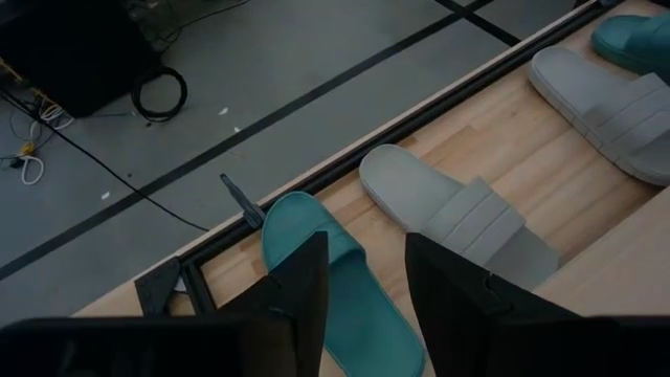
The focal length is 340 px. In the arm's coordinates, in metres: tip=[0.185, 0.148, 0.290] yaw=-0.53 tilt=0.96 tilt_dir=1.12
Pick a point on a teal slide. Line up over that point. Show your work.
Teal slide: at (373, 345)
Going straight down, the gripper lands at: (381, 373)
Gap right in the image ≈ -0.006 m
Gap up in the image ≈ 0.023 m
Image right, in the arm's axes = (cos(yaw), sin(yaw)) = (cos(-0.53), sin(-0.53)) = (0.863, -0.506)
Image up, in the arm's axes = (-sin(yaw), cos(yaw)) = (0.506, 0.863)
Move = gap right * image right + gap up * image up = -0.006 * (0.863, -0.506) + 0.023 * (0.506, 0.863) = (0.006, 0.023) m
New position = tip + move = (0.185, 0.148) + (0.006, 0.023) = (0.191, 0.171) m
Distance to move = sqrt(0.006^2 + 0.023^2) = 0.024 m
Lined up before the move (within 0.02 m)? 0.024 >= 0.02, so no
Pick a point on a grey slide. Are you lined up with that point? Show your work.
Grey slide: at (459, 214)
Going straight down, the gripper lands at: (381, 373)
Gap right in the image ≈ 0.097 m
Gap up in the image ≈ 0.146 m
Image right, in the arm's axes = (cos(yaw), sin(yaw)) = (cos(-0.53), sin(-0.53)) = (0.863, -0.506)
Image up, in the arm's axes = (-sin(yaw), cos(yaw)) = (0.506, 0.863)
Move = gap right * image right + gap up * image up = 0.097 * (0.863, -0.506) + 0.146 * (0.506, 0.863) = (0.158, 0.077) m
New position = tip + move = (0.185, 0.148) + (0.158, 0.077) = (0.343, 0.225) m
Distance to move = sqrt(0.158^2 + 0.077^2) = 0.176 m
Lined up (within 0.02 m)? 0.176 >= 0.02, so no
